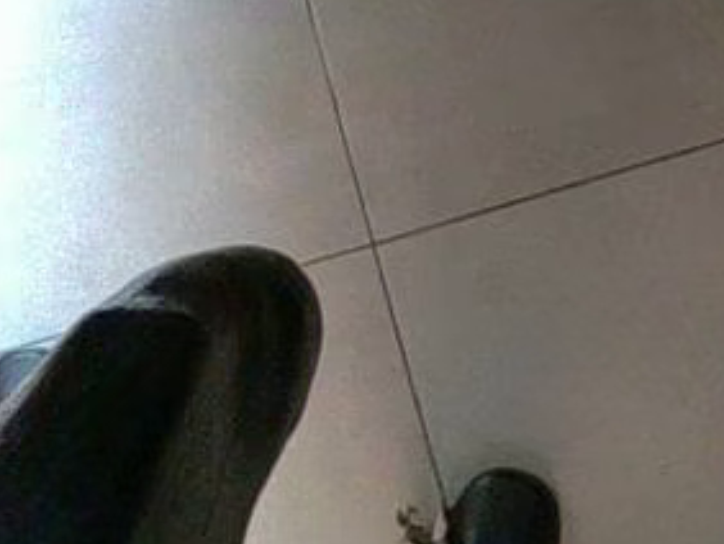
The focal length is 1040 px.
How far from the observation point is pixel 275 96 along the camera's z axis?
0.66 metres

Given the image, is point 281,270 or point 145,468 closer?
point 145,468

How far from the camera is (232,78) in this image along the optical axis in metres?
0.66

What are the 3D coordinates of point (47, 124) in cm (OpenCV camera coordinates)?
(-19.5, -9.4, 68.3)

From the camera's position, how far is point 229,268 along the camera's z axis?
0.303 ft

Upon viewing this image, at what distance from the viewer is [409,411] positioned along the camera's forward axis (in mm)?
624

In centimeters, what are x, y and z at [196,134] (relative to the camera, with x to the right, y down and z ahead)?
(-10.1, -8.6, 66.3)

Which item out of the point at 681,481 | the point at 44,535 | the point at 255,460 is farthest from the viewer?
the point at 681,481

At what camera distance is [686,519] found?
586 millimetres

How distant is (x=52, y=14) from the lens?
691 mm

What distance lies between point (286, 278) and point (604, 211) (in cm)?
52.9

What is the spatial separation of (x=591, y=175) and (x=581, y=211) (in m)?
0.02

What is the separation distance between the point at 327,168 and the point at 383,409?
0.492 ft

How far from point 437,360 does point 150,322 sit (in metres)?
0.55

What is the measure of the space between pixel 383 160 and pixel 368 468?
0.604 ft

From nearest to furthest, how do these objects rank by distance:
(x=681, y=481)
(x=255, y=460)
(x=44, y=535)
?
(x=44, y=535)
(x=255, y=460)
(x=681, y=481)

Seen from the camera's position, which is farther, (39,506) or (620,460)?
(620,460)

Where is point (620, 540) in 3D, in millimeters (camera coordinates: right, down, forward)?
(149, 155, 593)

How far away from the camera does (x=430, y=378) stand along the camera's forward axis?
0.62 metres

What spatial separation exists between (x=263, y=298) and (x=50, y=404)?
0.03 m

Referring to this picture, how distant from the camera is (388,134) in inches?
25.12

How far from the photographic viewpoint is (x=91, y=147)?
2.218ft
